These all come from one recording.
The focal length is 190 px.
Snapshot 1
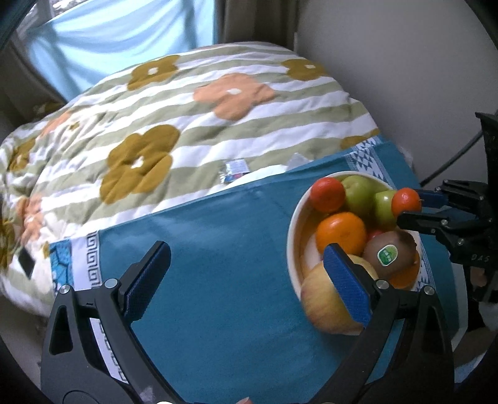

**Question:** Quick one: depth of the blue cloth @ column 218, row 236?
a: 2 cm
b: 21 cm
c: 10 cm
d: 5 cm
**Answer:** b

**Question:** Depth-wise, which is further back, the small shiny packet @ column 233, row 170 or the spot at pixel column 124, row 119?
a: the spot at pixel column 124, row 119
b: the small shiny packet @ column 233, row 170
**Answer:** a

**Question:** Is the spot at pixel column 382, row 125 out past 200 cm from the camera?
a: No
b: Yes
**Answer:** a

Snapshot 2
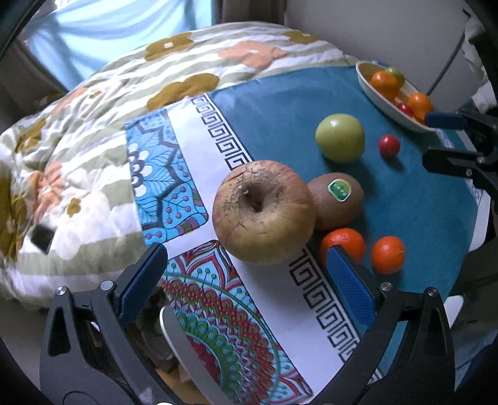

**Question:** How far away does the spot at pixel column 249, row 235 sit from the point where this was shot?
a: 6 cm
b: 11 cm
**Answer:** b

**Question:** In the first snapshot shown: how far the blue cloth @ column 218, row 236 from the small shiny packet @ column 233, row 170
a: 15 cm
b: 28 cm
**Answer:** b

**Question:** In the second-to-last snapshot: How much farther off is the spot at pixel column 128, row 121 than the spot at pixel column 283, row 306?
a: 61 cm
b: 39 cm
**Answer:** b

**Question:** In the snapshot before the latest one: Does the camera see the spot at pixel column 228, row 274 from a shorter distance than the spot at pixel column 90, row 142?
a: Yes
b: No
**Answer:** a

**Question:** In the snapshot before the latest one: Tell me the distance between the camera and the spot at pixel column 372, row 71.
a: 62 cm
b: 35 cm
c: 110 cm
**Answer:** a

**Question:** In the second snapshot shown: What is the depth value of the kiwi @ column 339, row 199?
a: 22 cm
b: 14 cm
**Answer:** b

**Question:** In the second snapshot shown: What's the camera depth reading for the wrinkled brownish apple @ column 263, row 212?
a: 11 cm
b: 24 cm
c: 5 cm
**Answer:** a

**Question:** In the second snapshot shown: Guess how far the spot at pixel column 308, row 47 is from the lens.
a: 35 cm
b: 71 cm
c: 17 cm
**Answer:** b

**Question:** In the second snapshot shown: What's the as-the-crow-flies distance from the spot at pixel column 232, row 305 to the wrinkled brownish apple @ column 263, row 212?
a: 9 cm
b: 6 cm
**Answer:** a

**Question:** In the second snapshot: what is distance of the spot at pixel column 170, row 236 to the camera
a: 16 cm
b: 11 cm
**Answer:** a

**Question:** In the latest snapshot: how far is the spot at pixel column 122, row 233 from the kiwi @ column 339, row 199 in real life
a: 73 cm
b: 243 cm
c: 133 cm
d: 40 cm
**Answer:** d

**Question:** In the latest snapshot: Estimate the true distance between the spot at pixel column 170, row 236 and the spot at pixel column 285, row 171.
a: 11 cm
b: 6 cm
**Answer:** a

